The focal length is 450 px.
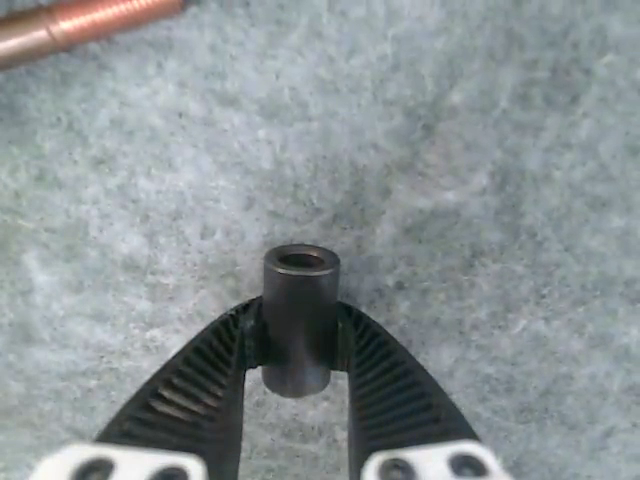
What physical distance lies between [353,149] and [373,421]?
0.223ft

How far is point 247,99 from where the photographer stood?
11.7 cm

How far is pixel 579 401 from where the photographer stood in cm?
14.2

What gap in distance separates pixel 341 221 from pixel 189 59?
0.06 meters

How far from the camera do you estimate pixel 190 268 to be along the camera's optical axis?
12.8 cm

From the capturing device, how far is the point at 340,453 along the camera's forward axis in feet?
0.47

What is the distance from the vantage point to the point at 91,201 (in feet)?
0.40

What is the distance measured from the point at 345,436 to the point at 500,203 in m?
0.09

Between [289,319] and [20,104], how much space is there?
0.291 feet

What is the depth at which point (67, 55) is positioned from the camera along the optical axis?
0.371 ft

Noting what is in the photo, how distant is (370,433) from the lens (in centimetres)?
8.4

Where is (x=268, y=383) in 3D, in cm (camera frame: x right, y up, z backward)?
(-1.6, -3.7, -11.7)

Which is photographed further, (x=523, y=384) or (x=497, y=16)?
(x=523, y=384)

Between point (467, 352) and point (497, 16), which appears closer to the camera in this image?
point (497, 16)

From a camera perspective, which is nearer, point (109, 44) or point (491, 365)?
point (109, 44)

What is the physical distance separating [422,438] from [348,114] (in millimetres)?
79

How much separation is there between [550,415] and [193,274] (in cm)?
11.9

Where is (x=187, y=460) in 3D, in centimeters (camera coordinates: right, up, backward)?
(-2.3, -3.6, -7.4)

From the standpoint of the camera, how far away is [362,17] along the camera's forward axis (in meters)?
0.11

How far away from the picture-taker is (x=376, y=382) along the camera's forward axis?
9.6 centimetres

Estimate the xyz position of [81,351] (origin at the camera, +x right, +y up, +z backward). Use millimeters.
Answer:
(-74, -33, -134)
